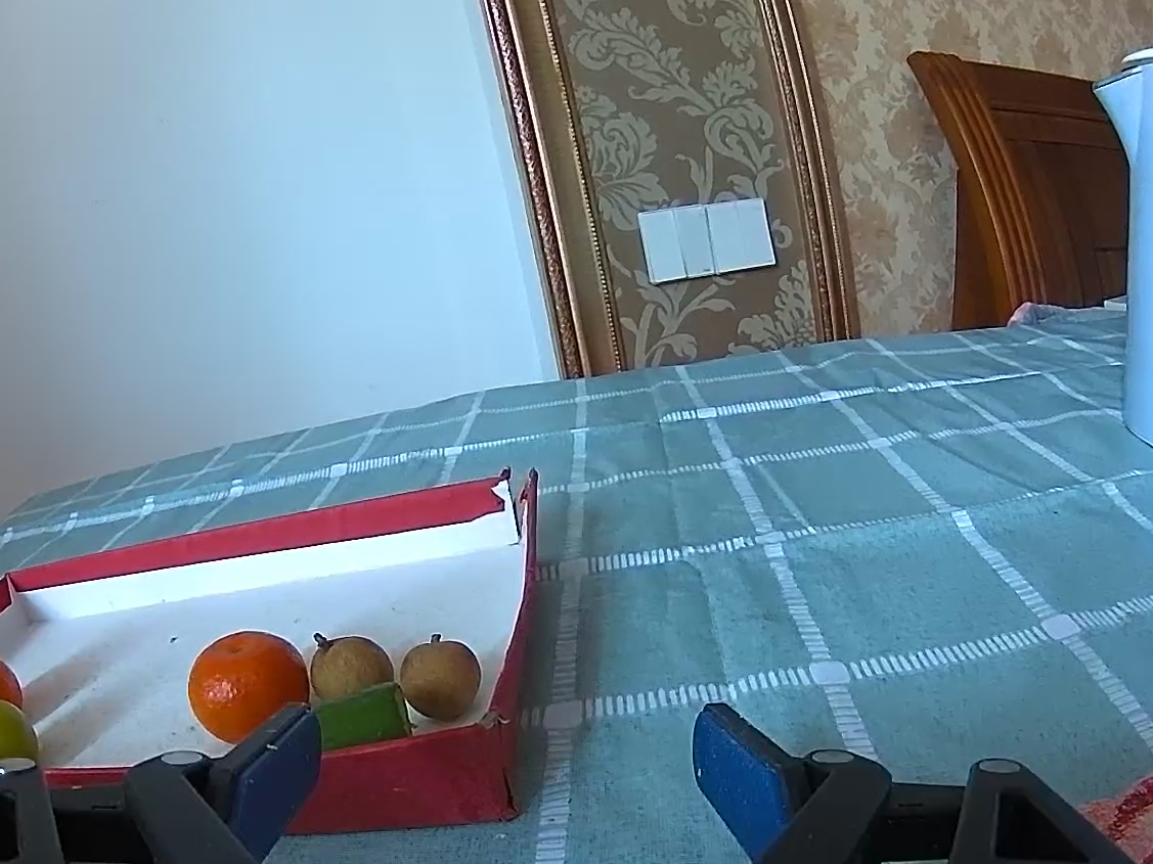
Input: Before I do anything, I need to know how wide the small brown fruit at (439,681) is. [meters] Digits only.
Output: 0.026
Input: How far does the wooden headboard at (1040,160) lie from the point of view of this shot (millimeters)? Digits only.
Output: 848
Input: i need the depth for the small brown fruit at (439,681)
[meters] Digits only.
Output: 0.240
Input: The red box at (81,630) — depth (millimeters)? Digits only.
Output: 373
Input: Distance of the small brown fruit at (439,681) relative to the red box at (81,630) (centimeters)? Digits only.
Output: 25.1
